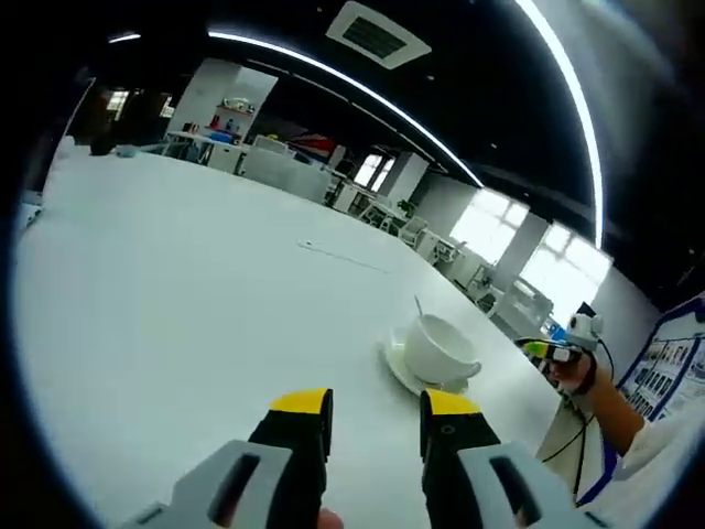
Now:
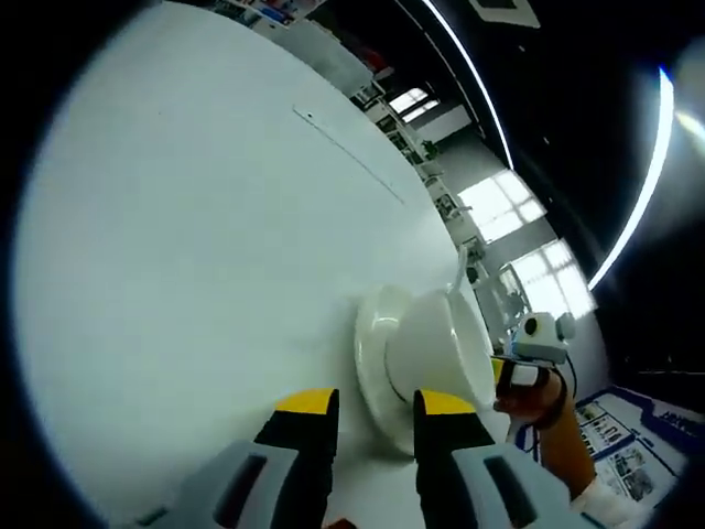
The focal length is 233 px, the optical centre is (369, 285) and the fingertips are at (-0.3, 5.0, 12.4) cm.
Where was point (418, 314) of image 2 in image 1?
[411, 335]
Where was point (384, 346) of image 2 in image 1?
[403, 357]
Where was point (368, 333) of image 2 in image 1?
[392, 353]
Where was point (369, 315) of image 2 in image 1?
[389, 345]
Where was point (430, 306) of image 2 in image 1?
[415, 328]
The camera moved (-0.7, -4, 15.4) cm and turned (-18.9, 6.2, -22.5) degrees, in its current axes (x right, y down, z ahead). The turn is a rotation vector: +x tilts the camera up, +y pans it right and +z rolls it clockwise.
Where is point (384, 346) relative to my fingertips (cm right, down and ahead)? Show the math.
In image 1: (403, 357)
Lens distortion: too large to triangulate
Estimated depth: about 18.1 cm
Right of the camera = (x - centre x) * depth / focal length = (384 - 369) * 18.1 / 233 = 1.2 cm
Down from the camera = (y - centre y) * depth / focal length = (346 - 285) * 18.1 / 233 = 4.7 cm
From the fingertips = (right, down, depth) - fingertips = (1.2, 4.7, 18.1) - (-0.3, 5.0, 12.4) = (1.5, -0.3, 5.7) cm
Between the fingers? no
